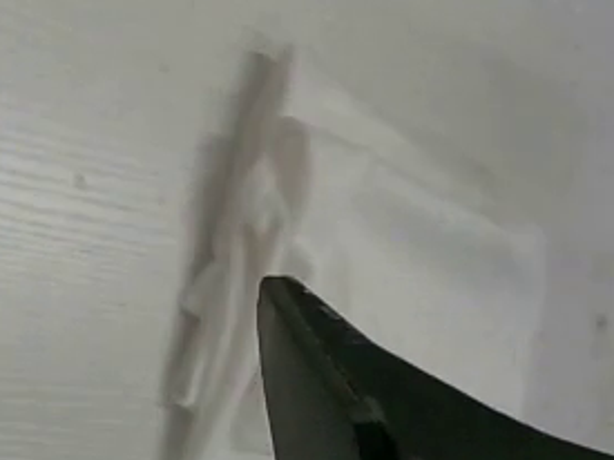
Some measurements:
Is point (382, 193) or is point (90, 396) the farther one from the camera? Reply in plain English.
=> For point (382, 193) versus point (90, 396), the deeper object is point (382, 193).
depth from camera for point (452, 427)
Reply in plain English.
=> Along the camera's viewing axis, point (452, 427) is 8.5 centimetres out.
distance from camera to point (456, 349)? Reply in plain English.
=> The z-distance from the camera to point (456, 349) is 37.8 centimetres.
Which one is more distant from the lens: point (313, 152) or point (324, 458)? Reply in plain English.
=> Of the two, point (313, 152) and point (324, 458), the farther is point (313, 152).
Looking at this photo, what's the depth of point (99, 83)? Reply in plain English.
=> Point (99, 83) is at a depth of 26.3 centimetres.
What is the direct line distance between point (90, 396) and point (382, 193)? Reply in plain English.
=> The segment joining point (90, 396) and point (382, 193) has a length of 14.1 centimetres.
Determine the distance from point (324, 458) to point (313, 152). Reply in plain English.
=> Point (313, 152) lies at a distance from point (324, 458) of about 19.6 centimetres.
